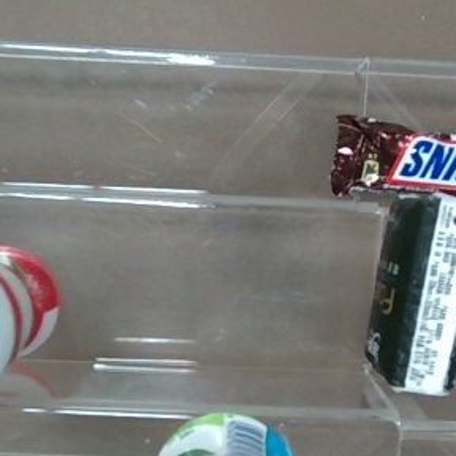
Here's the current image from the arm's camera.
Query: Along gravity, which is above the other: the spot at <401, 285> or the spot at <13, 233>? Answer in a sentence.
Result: It's the spot at <401, 285>.
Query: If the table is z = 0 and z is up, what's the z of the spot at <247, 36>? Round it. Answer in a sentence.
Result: It's 0cm up.
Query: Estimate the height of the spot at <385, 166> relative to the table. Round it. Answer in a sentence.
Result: Its height is 4cm.
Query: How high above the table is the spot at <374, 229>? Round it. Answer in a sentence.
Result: Its height is 8cm.
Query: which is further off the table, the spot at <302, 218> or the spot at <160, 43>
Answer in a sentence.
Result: The spot at <302, 218> is higher.
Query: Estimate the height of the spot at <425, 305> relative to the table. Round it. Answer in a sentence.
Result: It's 14cm up.
